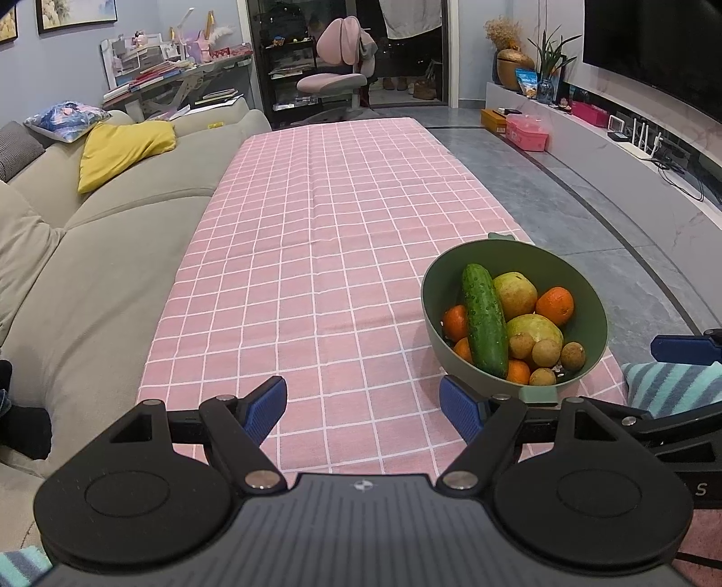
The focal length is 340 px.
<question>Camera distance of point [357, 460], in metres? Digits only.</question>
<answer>0.282</answer>
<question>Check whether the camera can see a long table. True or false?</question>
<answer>true</answer>
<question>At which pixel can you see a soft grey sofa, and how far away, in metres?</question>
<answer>[90, 252], 0.597 meters</answer>
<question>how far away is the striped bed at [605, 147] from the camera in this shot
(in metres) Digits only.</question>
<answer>not in the image</answer>
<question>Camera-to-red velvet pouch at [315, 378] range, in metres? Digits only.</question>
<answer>not found</answer>
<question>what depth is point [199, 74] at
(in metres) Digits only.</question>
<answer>1.367</answer>
